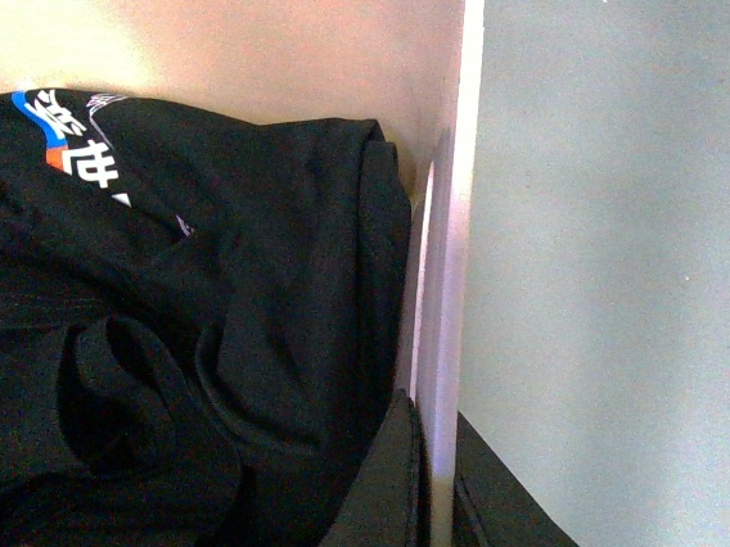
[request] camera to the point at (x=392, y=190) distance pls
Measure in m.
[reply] 0.212 meters
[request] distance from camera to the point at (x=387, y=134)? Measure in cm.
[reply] 23.0 centimeters
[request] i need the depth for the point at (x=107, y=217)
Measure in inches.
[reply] 9.9 inches
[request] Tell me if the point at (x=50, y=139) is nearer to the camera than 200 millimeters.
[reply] No
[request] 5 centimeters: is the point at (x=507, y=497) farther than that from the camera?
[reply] Yes
